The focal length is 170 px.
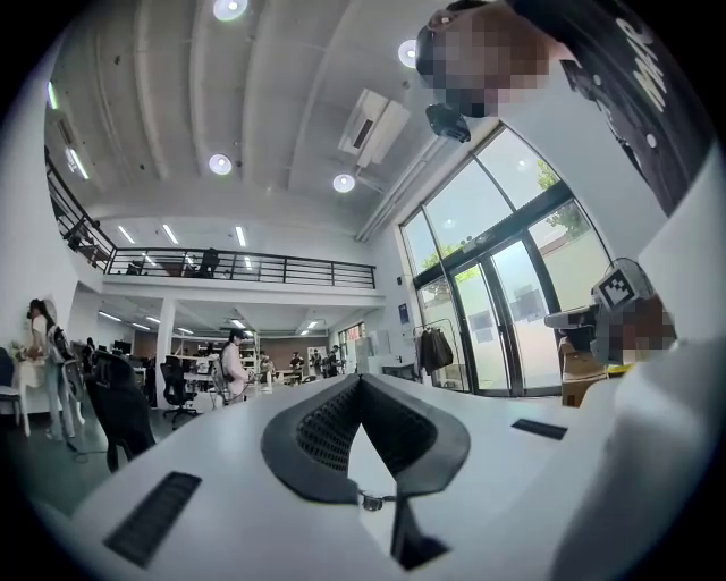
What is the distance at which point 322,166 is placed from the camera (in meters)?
4.192

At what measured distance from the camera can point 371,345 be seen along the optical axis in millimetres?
4784

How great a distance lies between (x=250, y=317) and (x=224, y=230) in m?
3.270

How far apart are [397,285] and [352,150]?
3.396 metres

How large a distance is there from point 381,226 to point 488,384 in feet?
15.941

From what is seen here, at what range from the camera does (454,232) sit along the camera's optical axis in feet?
10.625

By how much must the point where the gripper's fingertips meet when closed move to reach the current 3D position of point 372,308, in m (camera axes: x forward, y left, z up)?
(4.923, -0.404, -0.459)

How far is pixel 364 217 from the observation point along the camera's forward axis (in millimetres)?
5945

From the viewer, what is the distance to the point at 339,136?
11.388 feet

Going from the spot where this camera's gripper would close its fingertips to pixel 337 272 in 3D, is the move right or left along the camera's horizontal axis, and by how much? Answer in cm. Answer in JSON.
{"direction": "left", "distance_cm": 61.6}

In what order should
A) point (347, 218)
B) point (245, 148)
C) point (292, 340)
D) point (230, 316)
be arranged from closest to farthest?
point (245, 148)
point (230, 316)
point (347, 218)
point (292, 340)

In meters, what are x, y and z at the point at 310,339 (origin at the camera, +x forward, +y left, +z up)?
(6.770, 1.993, -2.023)

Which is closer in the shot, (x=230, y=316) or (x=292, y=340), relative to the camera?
(x=230, y=316)

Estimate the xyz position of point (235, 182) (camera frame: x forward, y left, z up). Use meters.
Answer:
(4.136, 3.851, 3.407)

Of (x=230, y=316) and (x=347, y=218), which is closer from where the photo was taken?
(x=230, y=316)

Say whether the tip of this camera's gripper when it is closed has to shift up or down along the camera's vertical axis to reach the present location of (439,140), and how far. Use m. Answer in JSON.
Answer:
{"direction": "up", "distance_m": 3.134}

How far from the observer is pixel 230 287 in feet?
10.790

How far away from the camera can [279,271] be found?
4.208 metres

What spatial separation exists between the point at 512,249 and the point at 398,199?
2.996m

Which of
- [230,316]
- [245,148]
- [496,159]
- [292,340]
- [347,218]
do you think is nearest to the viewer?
[496,159]

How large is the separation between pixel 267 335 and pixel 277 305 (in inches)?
128.09

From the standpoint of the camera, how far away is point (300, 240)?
186.86 inches

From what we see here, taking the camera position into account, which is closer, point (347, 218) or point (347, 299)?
point (347, 299)

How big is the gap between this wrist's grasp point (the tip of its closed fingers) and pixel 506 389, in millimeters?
3431

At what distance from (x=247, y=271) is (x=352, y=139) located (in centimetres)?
389.8

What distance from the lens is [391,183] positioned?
4.500 metres

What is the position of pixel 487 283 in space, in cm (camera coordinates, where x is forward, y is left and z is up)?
(255.1, -221.5, 13.4)
